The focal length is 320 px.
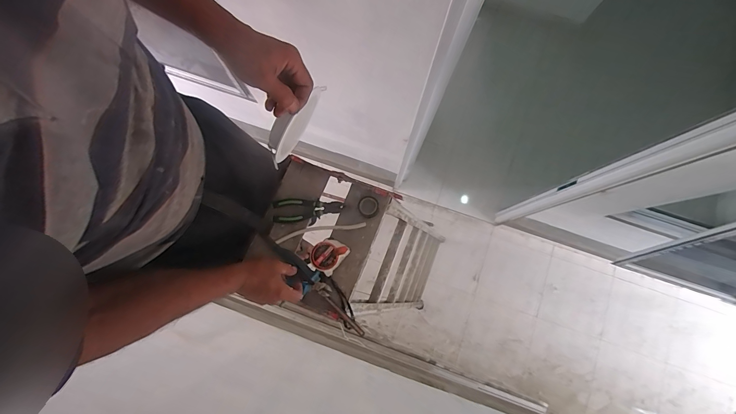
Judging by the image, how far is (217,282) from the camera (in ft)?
1.517

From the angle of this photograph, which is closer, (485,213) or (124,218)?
(124,218)

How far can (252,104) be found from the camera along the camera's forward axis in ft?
5.785

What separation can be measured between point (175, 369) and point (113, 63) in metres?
1.221

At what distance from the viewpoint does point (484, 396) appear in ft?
7.232

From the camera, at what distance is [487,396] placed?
2193 millimetres

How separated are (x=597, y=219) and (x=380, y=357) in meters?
1.549

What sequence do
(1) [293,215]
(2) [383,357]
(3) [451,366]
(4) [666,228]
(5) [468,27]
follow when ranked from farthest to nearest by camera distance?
(3) [451,366]
(2) [383,357]
(4) [666,228]
(5) [468,27]
(1) [293,215]

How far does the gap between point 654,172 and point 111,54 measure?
155.6cm

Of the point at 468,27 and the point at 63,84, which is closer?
the point at 63,84

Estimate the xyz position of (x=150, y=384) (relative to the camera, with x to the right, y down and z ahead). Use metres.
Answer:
(-0.677, 0.554, 1.007)

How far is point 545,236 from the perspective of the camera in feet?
7.794

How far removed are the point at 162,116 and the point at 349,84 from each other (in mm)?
1039

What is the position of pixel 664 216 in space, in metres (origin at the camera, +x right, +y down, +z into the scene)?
(1.490, 0.046, 1.620)

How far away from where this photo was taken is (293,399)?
3.931ft

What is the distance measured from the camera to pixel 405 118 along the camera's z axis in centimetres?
139.7

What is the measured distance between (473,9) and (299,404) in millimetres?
1406

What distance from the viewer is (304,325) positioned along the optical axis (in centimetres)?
229.9

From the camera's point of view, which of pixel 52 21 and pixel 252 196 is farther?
pixel 252 196

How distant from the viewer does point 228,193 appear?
21.44 inches

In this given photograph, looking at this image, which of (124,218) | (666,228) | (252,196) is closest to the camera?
(124,218)

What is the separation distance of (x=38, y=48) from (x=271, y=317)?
2214 mm

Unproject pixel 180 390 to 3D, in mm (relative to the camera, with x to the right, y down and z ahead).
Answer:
(-602, 589, 1034)
